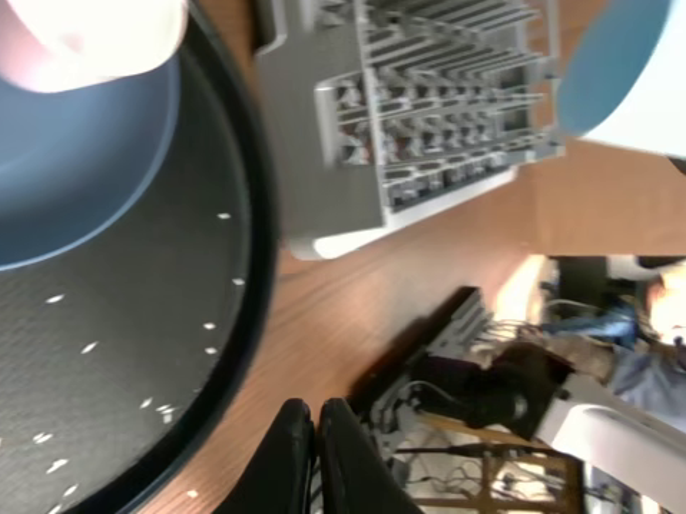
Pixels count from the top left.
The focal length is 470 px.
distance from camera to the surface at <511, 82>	710 mm
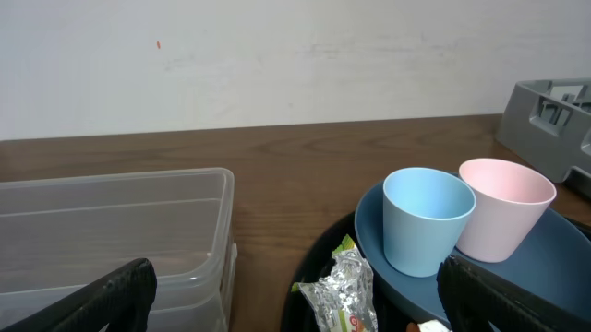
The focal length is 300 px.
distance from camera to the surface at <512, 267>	286 mm
